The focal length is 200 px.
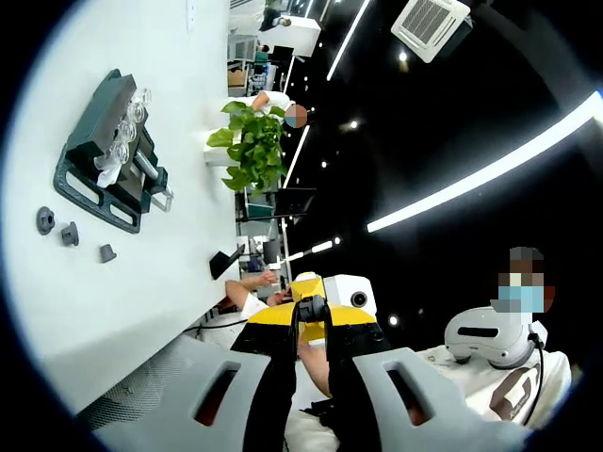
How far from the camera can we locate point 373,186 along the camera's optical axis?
3.414 m

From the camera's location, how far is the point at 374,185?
3.396 meters

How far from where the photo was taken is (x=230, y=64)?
2.481 metres

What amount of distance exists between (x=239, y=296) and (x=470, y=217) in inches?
98.73

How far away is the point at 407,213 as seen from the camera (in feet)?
7.783

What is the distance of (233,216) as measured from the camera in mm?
1615

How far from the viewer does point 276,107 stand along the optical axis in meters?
0.643

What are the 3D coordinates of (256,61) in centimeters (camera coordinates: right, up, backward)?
(-98.2, 292.9, -280.0)

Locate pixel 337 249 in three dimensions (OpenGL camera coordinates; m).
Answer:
(0.676, -0.738, -4.658)

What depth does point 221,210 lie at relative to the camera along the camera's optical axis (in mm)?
1020

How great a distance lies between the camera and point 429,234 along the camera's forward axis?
2.447 metres

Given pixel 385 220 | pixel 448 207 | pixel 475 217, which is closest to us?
pixel 475 217

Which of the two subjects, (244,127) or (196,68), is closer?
(196,68)

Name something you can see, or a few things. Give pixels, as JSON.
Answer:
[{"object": "headset", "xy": [495, 338]}, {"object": "vise", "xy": [93, 179]}]

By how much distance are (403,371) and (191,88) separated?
23.62 inches

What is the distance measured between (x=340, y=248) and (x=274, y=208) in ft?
9.314

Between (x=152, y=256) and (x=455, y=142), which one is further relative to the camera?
(x=455, y=142)

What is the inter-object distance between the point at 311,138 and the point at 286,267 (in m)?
4.151
